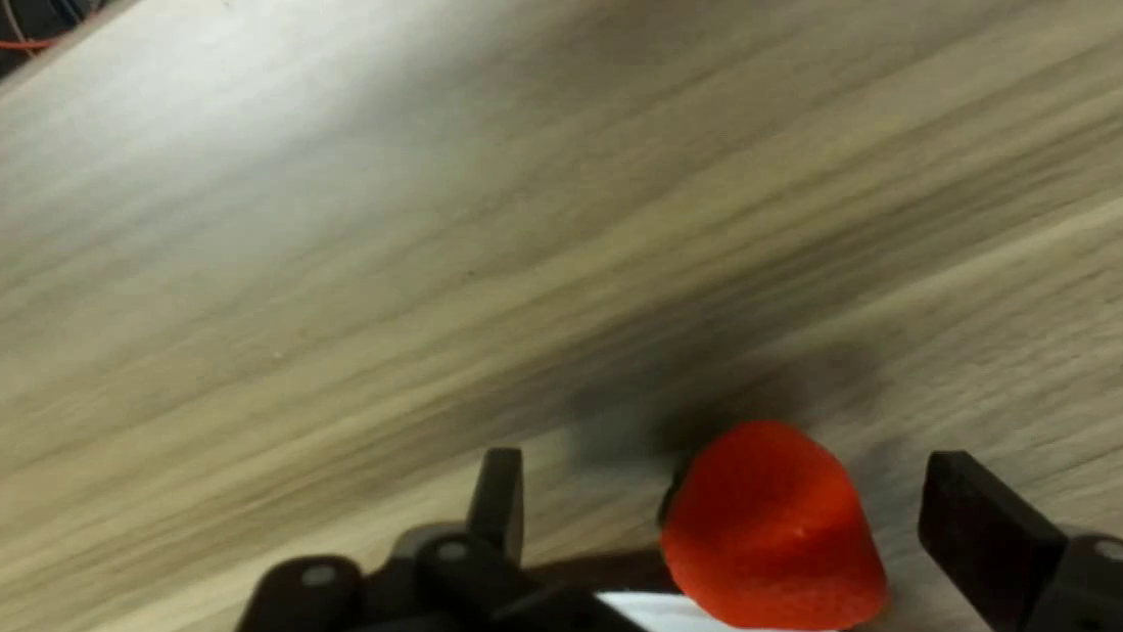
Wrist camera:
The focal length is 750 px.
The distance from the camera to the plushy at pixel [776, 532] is 15 cm.
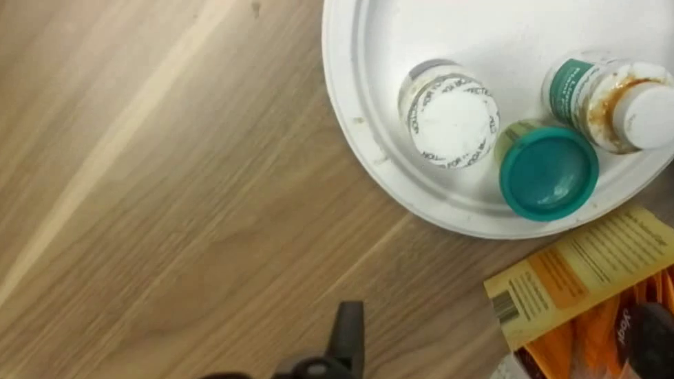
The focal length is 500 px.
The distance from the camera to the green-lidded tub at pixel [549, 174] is 27 cm.
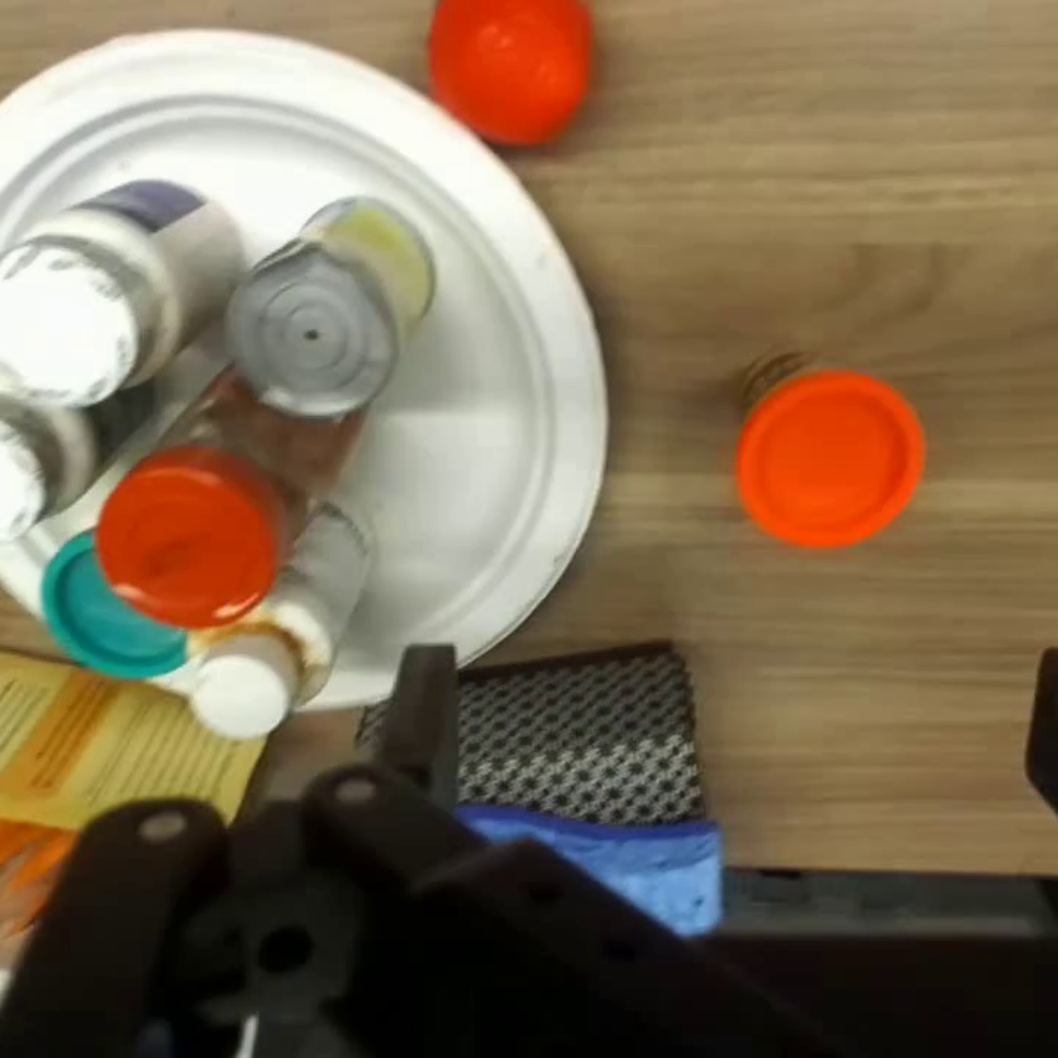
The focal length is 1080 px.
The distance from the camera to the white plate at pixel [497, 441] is 35 cm.
